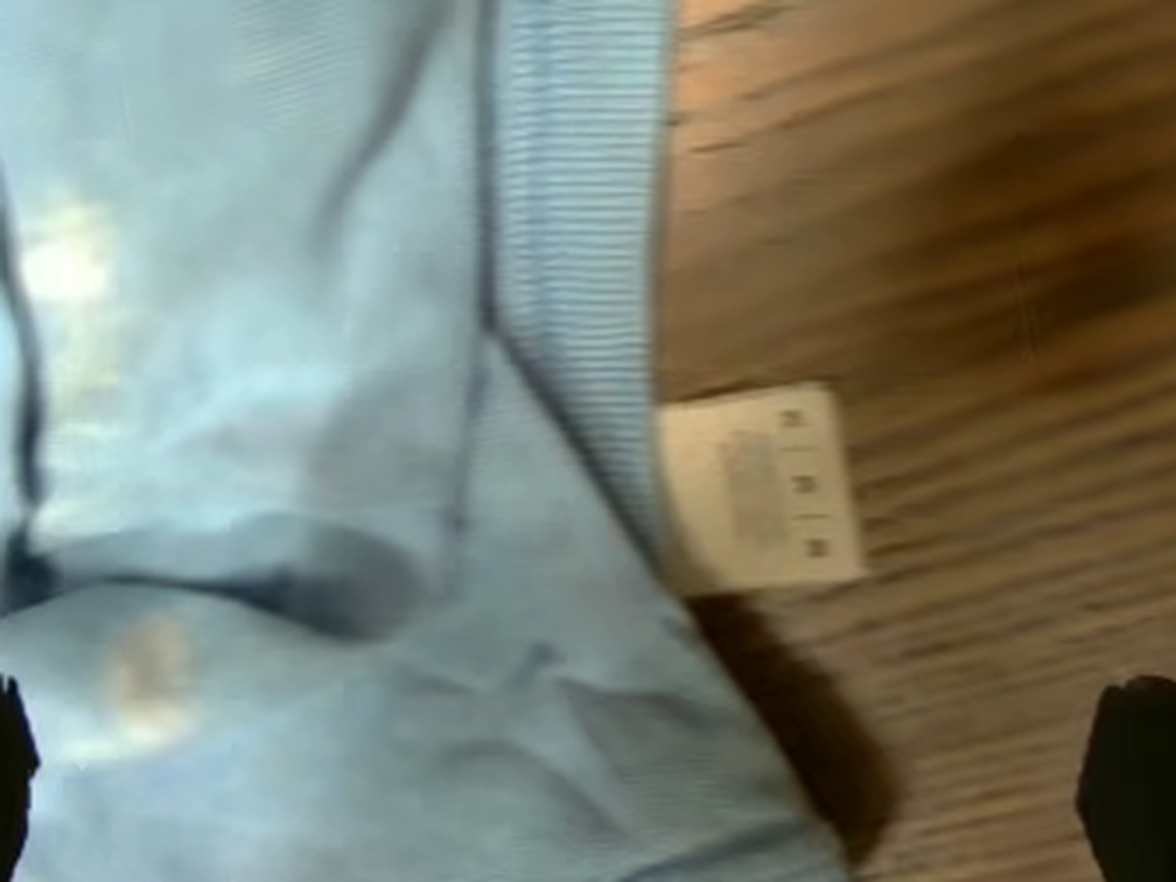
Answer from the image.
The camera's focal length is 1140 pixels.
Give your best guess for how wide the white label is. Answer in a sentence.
Side to side, the width of the white label is about 0.022 m.
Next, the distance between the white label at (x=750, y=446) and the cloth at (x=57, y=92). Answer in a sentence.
The segment joining the white label at (x=750, y=446) and the cloth at (x=57, y=92) has a length of 0.094 m.
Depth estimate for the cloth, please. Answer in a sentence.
The camera sees the cloth at a depth of 0.134 m.
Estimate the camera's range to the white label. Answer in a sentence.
The white label lies at roughly 0.143 m from the camera.
